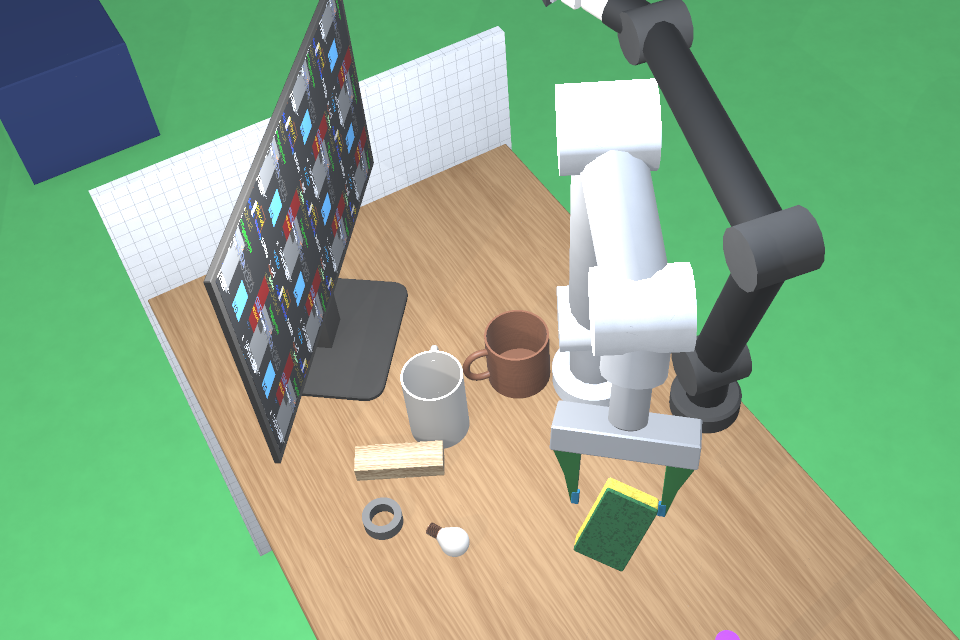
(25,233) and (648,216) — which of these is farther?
(25,233)

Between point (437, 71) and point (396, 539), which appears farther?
point (437, 71)

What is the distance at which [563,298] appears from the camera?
1416 millimetres

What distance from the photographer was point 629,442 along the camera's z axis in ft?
3.620

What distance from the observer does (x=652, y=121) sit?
3.363ft

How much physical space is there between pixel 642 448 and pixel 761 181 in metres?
0.330

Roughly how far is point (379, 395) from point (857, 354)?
56.86 inches

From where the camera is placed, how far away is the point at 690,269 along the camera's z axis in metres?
1.040

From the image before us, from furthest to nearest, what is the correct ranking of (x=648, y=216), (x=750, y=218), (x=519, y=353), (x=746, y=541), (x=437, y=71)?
(x=437, y=71) > (x=519, y=353) > (x=746, y=541) > (x=750, y=218) > (x=648, y=216)

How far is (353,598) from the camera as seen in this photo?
4.480 feet

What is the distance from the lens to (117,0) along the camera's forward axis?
3725 millimetres

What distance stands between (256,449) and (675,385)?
58.0cm

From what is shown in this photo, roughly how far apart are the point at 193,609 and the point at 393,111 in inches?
46.30

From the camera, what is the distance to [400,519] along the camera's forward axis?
141.0 centimetres

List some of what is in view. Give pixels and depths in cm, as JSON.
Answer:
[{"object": "mug", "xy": [514, 343], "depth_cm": 158.3}, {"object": "bulb", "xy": [450, 539], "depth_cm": 136.8}]

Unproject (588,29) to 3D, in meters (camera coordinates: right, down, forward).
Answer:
(0.339, -0.907, 3.443)

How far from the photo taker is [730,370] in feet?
4.602

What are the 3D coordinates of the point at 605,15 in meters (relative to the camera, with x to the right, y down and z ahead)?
(0.170, -0.412, 1.493)
